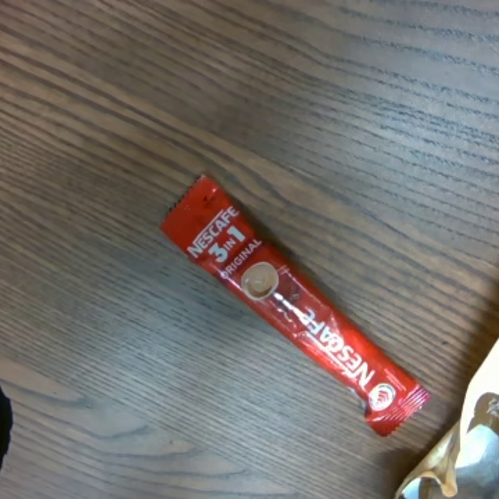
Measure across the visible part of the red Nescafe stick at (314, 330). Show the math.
Physical size ≈ 15.4 cm
Edge pixels: (182, 200), (404, 419)
Apparent size = √((404 - 182)² + (419 - 200)²) = 312 px
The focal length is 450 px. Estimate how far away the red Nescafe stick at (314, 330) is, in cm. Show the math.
Distance = focal length × physical size / apparent size = 450 × 15.4 / 312 = 22.2 cm
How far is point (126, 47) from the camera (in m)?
0.198
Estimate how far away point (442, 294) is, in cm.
21.6
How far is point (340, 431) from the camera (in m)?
0.243
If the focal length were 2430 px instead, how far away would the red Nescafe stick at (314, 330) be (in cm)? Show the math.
Distance = focal length × physical size / apparent size = 2430 × 15.4 / 312 = 119.9 cm
